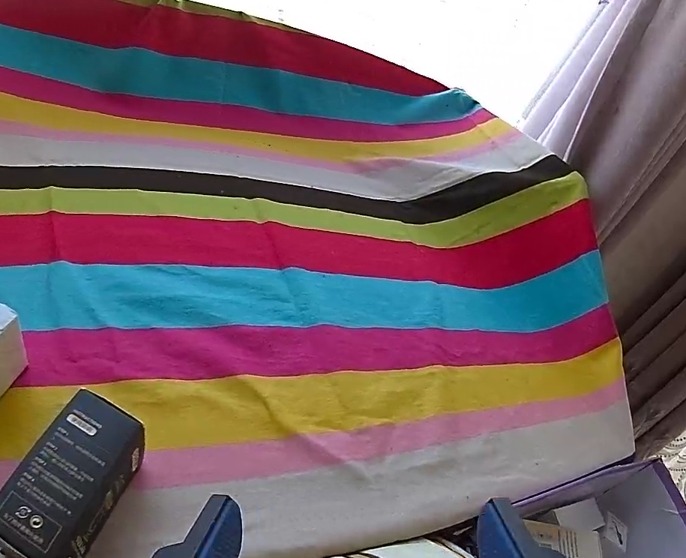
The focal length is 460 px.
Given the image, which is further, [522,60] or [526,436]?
[522,60]

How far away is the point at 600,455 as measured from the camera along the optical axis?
36.5 centimetres

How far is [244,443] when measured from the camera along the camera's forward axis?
238 mm

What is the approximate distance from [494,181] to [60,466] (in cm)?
53.7

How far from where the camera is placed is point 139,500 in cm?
18.9

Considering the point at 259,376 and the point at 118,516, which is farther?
the point at 259,376

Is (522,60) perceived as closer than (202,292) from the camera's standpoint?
No

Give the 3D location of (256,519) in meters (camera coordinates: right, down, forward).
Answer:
(-0.045, 0.118, 0.206)

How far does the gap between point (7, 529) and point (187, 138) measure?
0.450m

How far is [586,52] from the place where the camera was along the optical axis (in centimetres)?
55.8

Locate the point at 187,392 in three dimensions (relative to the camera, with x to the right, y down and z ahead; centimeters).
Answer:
(-9.0, 6.2, 24.8)

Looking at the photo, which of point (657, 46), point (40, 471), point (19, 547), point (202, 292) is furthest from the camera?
point (657, 46)

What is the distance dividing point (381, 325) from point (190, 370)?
0.528ft

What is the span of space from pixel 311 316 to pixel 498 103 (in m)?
0.652

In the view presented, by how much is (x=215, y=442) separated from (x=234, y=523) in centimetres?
13.8

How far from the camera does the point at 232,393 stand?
10.25 inches

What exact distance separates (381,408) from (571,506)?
0.260 metres

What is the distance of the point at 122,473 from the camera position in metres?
0.174

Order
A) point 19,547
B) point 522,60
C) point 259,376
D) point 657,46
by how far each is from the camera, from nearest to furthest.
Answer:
1. point 19,547
2. point 259,376
3. point 657,46
4. point 522,60

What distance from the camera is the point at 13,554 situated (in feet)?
0.412

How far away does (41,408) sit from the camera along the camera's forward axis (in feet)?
0.662

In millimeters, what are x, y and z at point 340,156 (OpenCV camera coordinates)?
(-4, -163, 599)

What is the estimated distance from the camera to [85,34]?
0.450m
